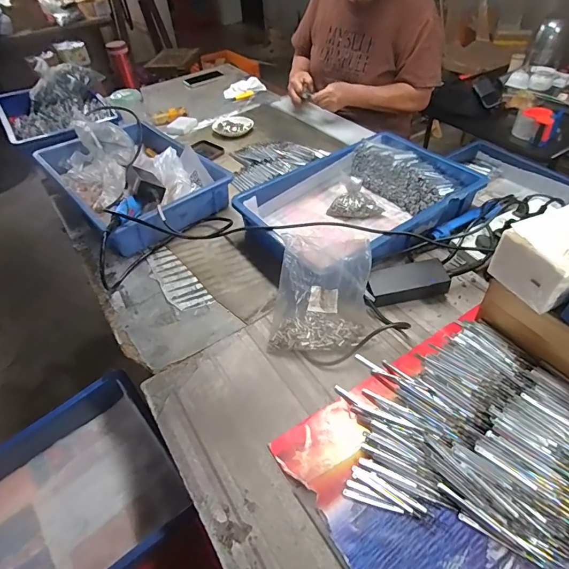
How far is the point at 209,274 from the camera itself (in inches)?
28.45

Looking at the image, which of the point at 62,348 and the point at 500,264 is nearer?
the point at 500,264

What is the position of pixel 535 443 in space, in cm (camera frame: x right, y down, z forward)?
(29.7, 18.8, 46.0)

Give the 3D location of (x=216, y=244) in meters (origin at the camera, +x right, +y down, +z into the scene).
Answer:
(-0.136, -0.080, 0.775)

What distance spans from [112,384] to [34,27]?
6.939 ft

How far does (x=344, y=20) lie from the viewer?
1.038 meters

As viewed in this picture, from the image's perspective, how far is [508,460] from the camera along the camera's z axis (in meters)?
0.447

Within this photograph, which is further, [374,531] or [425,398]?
[425,398]

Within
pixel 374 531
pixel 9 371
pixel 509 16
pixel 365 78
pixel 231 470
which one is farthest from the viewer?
pixel 509 16

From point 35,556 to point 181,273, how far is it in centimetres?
47.6

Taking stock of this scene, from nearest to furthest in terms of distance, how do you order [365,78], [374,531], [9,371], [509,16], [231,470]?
1. [374,531]
2. [231,470]
3. [365,78]
4. [9,371]
5. [509,16]

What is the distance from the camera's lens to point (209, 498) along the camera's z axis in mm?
458

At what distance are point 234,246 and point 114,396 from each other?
1.161 feet

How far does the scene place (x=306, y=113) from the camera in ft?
3.641

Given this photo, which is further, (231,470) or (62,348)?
(62,348)

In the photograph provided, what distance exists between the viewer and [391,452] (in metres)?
0.476

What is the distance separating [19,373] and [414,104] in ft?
4.971

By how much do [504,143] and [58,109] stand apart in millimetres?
1381

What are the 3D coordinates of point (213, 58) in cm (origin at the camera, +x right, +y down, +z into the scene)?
(-45.1, -143.7, 247.3)

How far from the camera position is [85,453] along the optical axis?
65.8 centimetres

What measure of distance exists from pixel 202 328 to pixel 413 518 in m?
0.391

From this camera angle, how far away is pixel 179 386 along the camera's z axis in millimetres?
563

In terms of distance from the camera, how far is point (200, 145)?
105.2 cm
